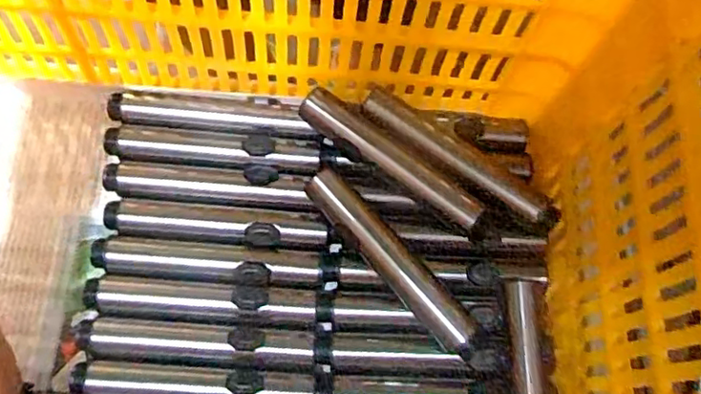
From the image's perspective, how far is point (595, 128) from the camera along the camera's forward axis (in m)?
0.384

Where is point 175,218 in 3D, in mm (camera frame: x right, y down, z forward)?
(-118, 14, 425)

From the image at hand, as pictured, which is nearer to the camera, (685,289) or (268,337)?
(685,289)

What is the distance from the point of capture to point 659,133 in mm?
314

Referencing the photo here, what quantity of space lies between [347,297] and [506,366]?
0.352ft

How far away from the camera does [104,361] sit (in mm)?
390

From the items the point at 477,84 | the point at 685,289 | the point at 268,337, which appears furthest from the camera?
the point at 477,84

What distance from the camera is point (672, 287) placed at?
0.289m

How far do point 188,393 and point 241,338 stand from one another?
0.045 metres

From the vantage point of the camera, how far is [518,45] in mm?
398

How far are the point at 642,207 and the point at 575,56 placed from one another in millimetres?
110

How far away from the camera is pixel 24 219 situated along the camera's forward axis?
0.441 m

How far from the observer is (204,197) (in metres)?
0.431

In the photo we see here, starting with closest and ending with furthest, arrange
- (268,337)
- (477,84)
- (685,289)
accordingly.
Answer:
(685,289) → (268,337) → (477,84)

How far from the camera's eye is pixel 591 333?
36.1cm

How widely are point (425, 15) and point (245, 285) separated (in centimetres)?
20.3

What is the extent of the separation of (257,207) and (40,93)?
0.189 metres

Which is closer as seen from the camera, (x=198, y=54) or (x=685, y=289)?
(x=685, y=289)

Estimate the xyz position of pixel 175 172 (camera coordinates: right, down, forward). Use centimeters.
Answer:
(-12.1, -1.7, 43.6)

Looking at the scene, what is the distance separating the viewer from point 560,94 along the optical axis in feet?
1.381

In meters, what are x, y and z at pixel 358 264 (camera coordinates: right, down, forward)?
(0.005, 0.044, 0.415)

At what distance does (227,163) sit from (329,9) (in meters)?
0.130
